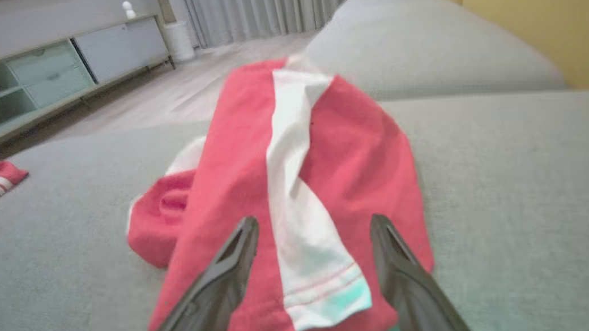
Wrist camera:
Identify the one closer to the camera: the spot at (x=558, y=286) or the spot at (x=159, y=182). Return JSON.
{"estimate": "spot at (x=558, y=286)"}

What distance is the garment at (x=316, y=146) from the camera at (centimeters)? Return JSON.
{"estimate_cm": 16.3}

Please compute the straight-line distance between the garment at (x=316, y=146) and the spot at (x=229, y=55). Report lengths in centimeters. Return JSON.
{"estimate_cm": 318.6}

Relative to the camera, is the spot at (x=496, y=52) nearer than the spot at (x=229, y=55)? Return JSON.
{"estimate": true}

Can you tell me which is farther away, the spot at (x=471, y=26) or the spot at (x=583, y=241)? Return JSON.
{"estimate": "spot at (x=471, y=26)"}

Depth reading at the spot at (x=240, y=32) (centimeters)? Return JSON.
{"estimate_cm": 369.7}

